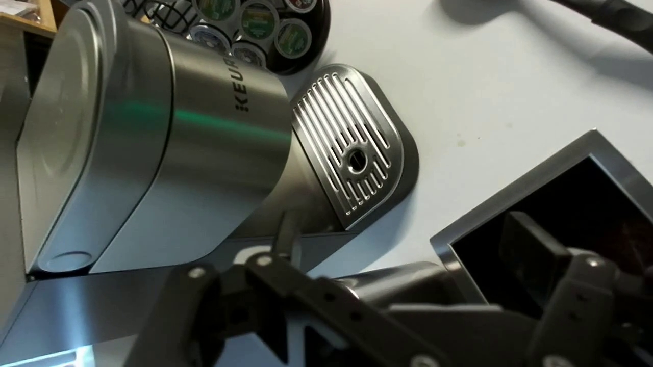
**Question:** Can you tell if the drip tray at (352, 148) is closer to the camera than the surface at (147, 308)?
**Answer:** no

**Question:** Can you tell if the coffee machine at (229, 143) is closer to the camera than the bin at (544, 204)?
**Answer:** yes

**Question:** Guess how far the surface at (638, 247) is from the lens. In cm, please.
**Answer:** Approximately 30.1 cm.

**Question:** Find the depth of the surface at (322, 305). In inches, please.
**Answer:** 3.5 in.

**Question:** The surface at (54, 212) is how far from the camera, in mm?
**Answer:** The depth is 214 mm.

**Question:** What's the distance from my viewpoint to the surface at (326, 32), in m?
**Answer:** The camera is 0.523 m from the surface at (326, 32).

